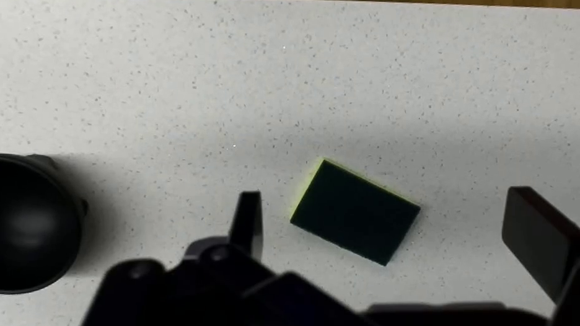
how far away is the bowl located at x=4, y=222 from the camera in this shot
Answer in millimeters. 422 mm
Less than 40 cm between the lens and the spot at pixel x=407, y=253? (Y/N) N
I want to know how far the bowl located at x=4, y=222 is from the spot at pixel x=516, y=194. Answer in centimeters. 43.7 cm
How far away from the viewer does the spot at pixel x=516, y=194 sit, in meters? 0.149 m
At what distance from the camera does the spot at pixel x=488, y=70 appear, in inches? 16.7 in
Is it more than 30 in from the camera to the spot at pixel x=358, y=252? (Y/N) N
